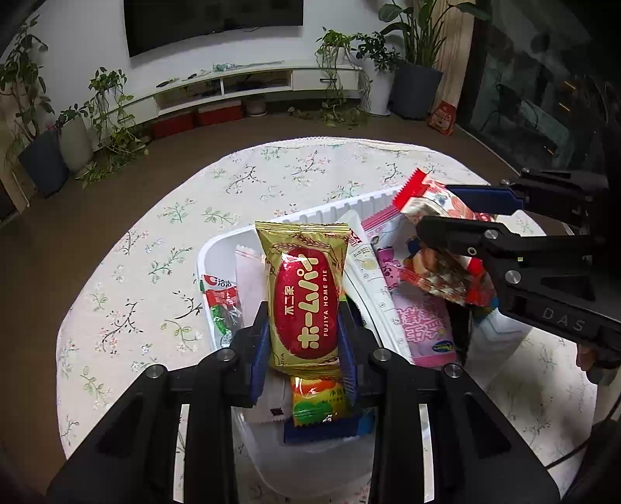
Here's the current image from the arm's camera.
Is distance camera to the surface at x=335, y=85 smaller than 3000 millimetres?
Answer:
yes
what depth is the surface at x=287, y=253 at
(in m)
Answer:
0.115 metres
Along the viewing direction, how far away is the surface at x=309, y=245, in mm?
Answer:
116 millimetres
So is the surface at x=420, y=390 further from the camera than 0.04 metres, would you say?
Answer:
yes
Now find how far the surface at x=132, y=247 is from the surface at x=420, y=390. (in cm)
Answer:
27.0 centimetres
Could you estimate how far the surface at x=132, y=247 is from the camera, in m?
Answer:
0.211 metres
